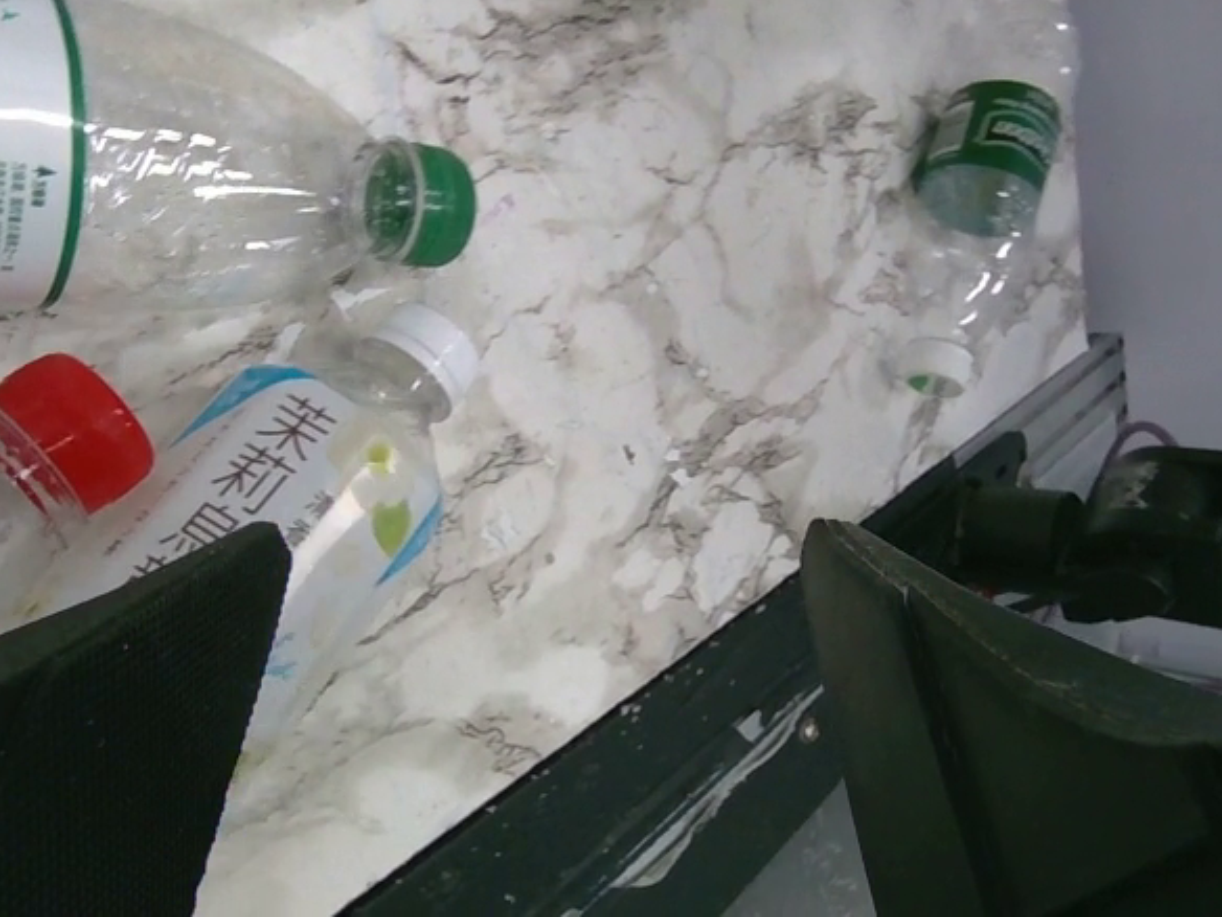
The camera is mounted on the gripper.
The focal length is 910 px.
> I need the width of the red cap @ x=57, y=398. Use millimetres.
About 17 millimetres
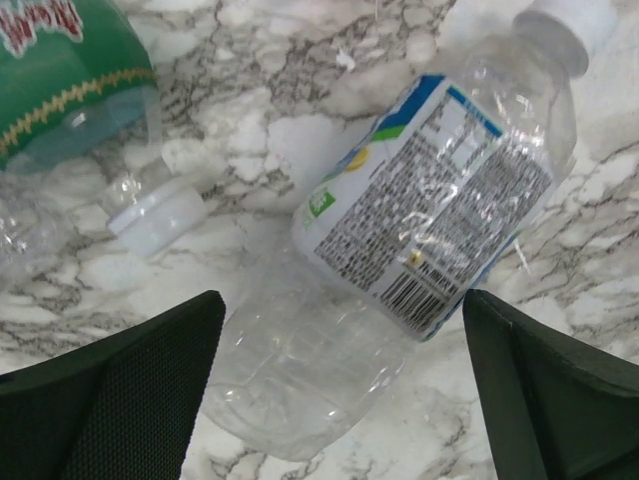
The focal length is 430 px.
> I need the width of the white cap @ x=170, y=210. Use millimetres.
About 17 millimetres
